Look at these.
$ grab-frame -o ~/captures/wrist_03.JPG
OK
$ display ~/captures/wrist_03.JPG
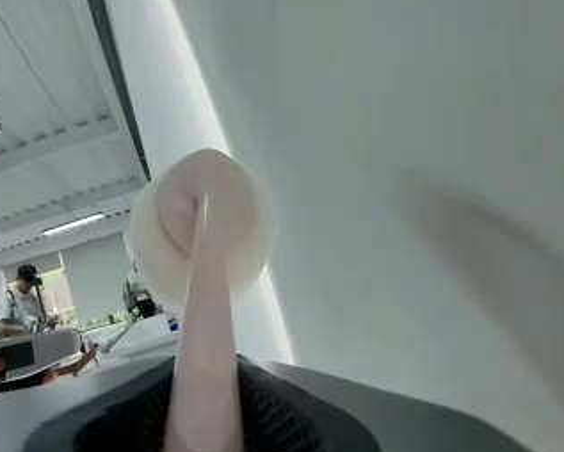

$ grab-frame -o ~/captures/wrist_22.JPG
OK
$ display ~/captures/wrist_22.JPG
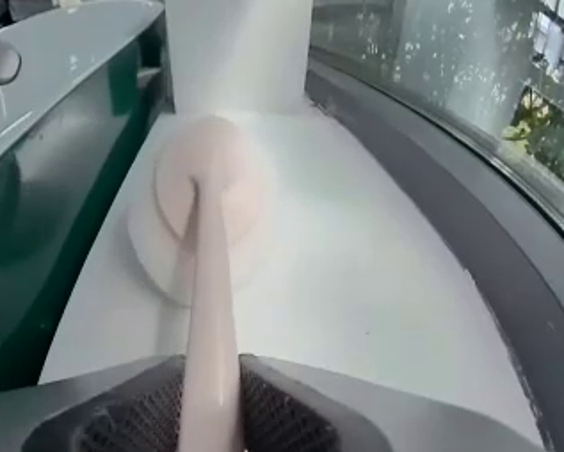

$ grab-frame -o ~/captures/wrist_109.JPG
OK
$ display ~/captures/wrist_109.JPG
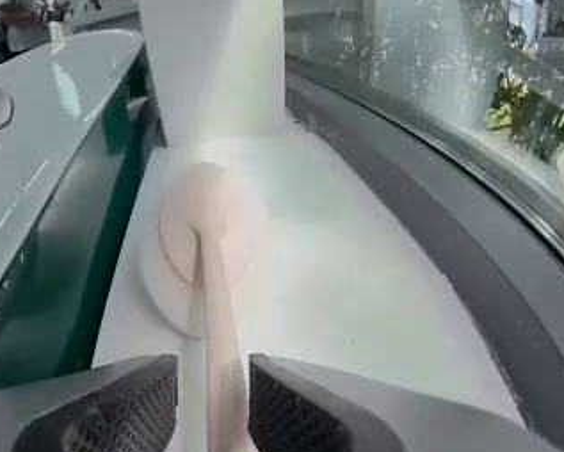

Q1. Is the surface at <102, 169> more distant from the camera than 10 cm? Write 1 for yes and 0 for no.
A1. 1

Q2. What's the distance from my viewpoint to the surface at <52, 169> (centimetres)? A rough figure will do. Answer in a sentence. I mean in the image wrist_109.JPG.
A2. The picture puts the surface at <52, 169> at a depth of 15 cm.

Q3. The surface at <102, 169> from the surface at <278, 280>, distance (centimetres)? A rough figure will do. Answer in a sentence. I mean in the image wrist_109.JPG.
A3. From the surface at <102, 169> to the surface at <278, 280> it is 20 cm.

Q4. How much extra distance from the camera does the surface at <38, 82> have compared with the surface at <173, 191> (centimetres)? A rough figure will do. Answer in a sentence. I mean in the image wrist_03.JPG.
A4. The surface at <38, 82> is more remote from the camera than the surface at <173, 191> by 92 cm.

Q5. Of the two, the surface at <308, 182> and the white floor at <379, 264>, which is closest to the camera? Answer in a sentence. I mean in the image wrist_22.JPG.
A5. Looking at the surface at <308, 182> and the white floor at <379, 264>, what sits nearer the lens is the white floor at <379, 264>.

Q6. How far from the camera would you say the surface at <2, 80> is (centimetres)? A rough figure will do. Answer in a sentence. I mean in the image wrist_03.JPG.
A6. The surface at <2, 80> appears at a camera distance of 88 cm.

